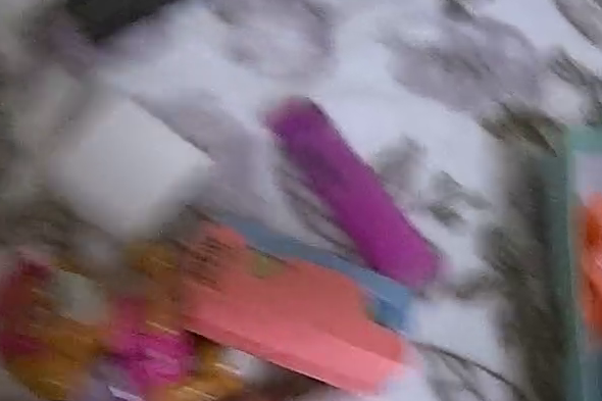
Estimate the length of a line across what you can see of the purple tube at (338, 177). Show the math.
Physical size ≈ 8.1 cm
Opposite edges: (282, 105), (423, 286)
Apparent size = √((423 - 282)² + (286 - 105)²) = 229 px
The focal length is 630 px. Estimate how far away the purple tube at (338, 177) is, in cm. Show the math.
Distance from the camera = focal length · physical size / apparent size = 630 · 8.1 / 229 = 22.3 cm
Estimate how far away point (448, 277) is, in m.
0.221
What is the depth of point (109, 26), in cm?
22.3
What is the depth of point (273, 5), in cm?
25.3
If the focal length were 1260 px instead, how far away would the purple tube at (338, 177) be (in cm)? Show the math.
Distance from the camera = focal length · physical size / apparent size = 1260 · 8.1 / 229 = 44.6 cm
